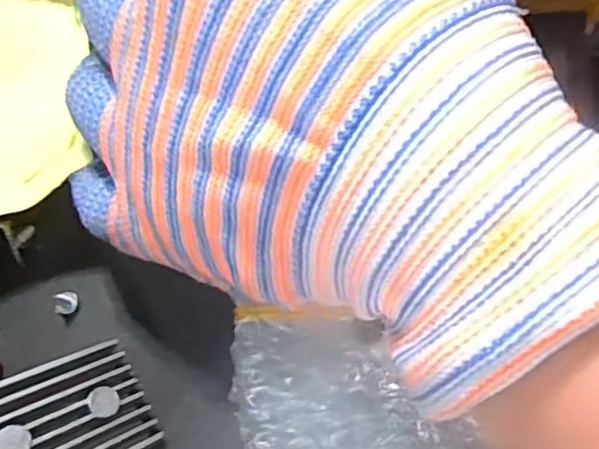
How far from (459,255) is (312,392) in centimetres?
6.3

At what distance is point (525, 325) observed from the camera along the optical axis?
10.0 cm

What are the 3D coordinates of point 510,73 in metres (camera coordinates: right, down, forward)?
(0.037, -0.027, 0.111)

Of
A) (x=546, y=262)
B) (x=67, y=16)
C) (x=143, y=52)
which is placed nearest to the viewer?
(x=546, y=262)

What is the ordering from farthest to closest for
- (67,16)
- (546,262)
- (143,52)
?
(67,16)
(143,52)
(546,262)

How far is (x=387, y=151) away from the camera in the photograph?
112 millimetres

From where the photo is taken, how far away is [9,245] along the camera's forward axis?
0.645 feet

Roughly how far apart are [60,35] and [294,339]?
125mm

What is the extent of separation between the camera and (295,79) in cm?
11.3

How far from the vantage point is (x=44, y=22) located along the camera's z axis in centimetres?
20.6

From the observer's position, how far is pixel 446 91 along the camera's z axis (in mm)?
109

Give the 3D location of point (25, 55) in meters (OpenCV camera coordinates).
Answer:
(-0.087, -0.054, 0.202)

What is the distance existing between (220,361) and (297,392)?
36mm

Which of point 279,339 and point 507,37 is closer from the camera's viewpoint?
point 507,37

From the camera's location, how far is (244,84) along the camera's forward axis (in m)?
0.117

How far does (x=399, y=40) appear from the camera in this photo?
11.0 centimetres

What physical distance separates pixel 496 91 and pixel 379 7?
0.083 ft

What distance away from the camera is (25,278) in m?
0.194

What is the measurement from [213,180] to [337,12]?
40 mm

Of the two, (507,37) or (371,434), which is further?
(371,434)

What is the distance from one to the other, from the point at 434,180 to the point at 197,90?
0.158ft

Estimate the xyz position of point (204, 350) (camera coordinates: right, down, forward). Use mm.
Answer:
(-28, 37, 185)
